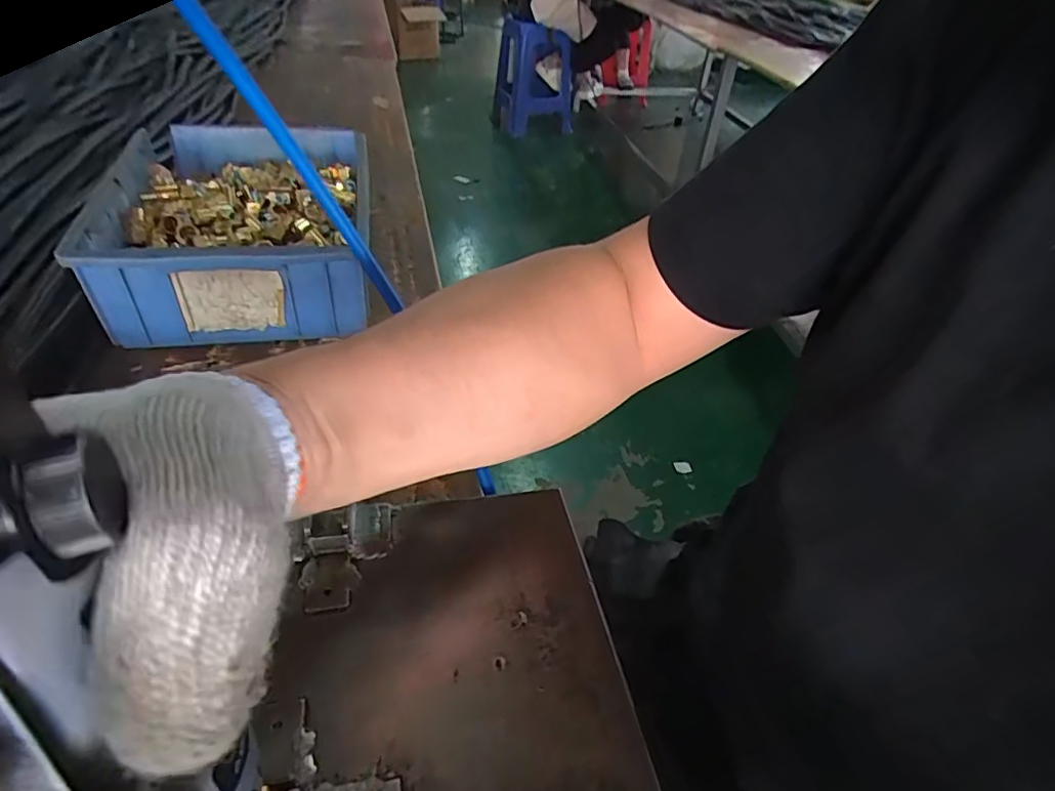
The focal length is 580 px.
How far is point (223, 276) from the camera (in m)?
0.478
